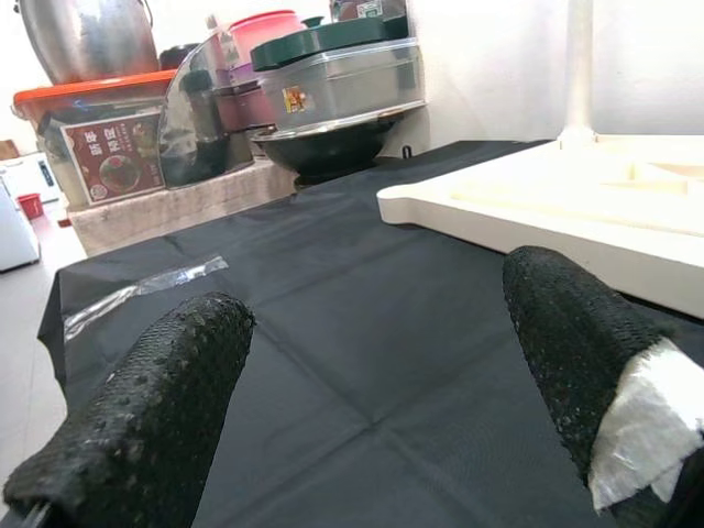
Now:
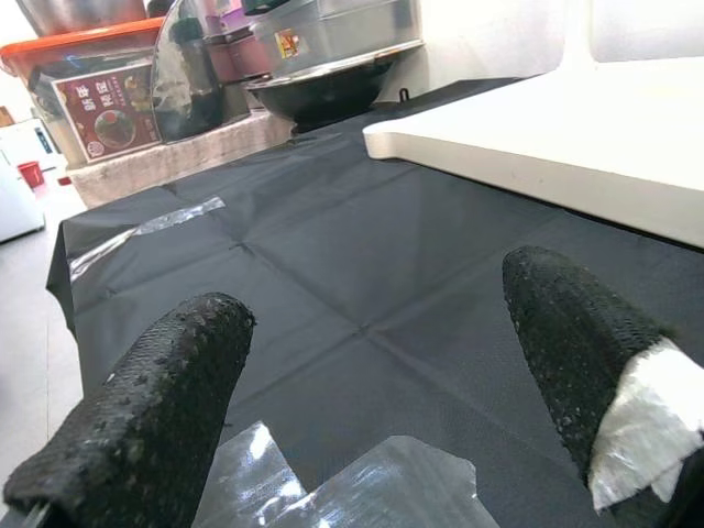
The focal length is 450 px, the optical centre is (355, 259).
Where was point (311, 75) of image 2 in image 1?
[316, 130]
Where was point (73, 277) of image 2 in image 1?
[67, 337]
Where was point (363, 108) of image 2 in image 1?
[366, 163]
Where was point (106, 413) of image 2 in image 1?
on the gripper
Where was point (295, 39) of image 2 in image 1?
[302, 95]
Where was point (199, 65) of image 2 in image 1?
[206, 114]
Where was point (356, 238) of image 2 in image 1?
[363, 312]
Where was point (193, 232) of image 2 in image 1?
[194, 294]
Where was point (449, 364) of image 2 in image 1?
[466, 474]
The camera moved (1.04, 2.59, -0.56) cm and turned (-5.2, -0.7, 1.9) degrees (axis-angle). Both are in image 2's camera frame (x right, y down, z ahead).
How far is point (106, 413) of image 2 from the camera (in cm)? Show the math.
Same point in image 1: it moves with the camera, so can't triangulate
Depth by eye ≈ 6.1 cm
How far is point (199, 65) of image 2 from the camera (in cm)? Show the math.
Same point in image 1: (206, 114)
Lens distortion: small
Corrected for the turn = (206, 114) rotated by (5.2, 0.7, -1.9) degrees = (202, 73)
Shift in y = 73 - 65 = 8 px, too small to triangulate
Depth by eye ≈ 116.4 cm
